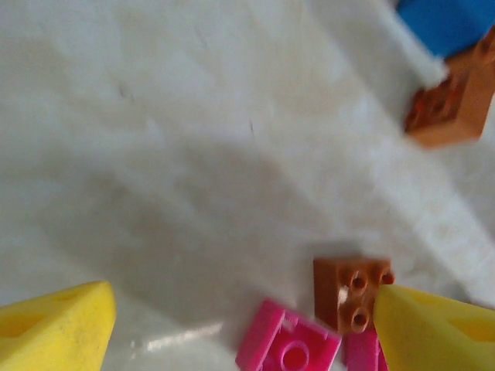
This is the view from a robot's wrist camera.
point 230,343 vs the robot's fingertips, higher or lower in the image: Lower.
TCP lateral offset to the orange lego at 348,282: 5 cm right.
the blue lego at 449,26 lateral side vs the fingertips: Right.
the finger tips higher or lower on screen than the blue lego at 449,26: Lower.
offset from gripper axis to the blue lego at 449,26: 11 cm right and 8 cm up.
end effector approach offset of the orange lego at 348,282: 3 cm.
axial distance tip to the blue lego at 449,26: 12 cm.
